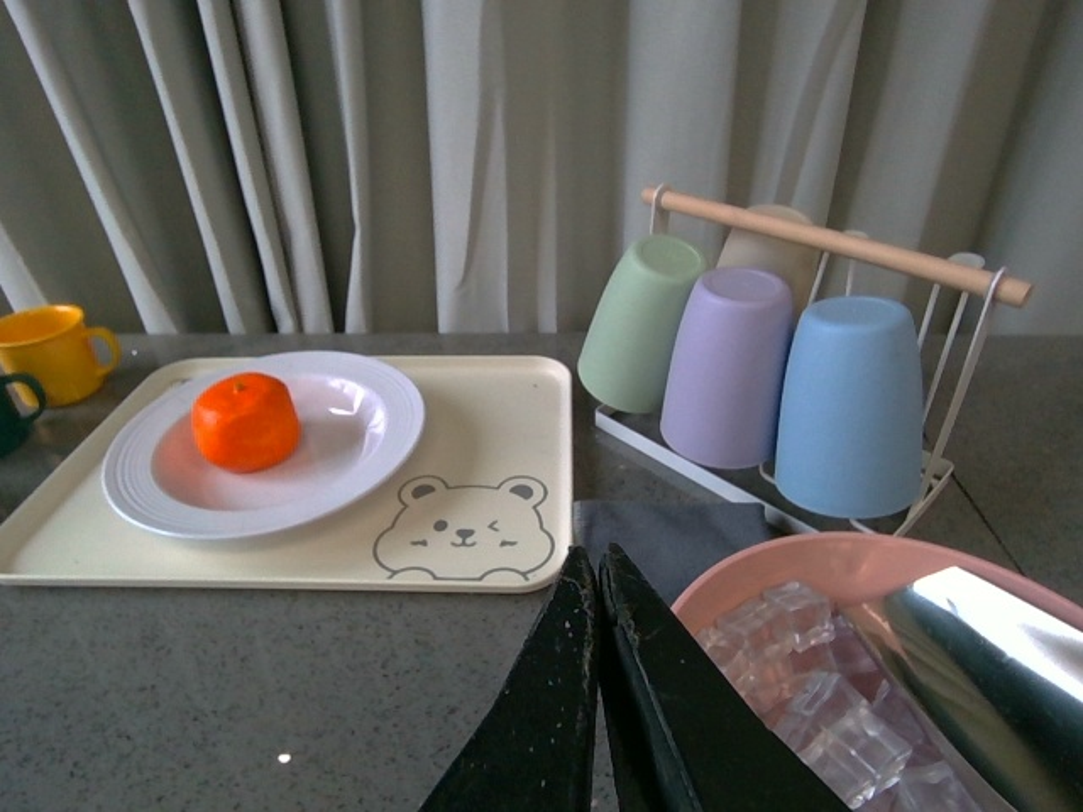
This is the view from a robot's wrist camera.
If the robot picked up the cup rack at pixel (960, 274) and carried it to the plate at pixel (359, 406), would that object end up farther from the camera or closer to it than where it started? farther
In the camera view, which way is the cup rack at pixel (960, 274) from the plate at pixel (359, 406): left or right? right
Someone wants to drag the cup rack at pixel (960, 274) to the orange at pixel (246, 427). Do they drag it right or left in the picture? left
